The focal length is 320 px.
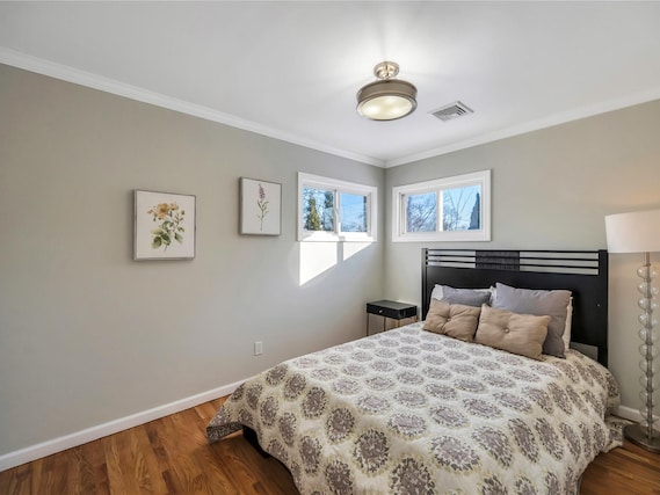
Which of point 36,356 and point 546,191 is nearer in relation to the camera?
point 36,356

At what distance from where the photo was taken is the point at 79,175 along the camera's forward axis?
87.5 inches

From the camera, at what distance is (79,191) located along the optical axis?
7.29ft

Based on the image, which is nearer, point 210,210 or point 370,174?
point 210,210

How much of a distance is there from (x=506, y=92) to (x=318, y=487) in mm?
2714

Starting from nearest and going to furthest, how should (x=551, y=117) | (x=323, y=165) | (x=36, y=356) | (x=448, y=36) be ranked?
1. (x=448, y=36)
2. (x=36, y=356)
3. (x=551, y=117)
4. (x=323, y=165)

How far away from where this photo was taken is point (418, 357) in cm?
223

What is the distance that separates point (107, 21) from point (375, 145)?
248 centimetres

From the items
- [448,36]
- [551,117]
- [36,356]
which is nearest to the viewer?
[448,36]

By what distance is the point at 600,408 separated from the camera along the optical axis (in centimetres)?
203

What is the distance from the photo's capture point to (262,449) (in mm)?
1934

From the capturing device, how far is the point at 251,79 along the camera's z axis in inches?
87.9

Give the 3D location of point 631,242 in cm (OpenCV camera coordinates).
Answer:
(191, -3, 197)

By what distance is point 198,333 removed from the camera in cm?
273

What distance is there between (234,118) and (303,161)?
2.62ft

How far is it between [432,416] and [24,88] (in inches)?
117

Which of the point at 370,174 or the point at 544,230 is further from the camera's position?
the point at 370,174

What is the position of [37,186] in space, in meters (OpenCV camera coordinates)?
(-1.81, -0.38, 2.09)

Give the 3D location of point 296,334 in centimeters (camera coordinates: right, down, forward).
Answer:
(-34, 90, 336)

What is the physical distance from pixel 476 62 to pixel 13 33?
2.60m

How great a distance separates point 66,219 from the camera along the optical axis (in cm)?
218

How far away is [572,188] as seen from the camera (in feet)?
8.56

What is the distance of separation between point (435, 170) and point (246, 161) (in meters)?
2.07
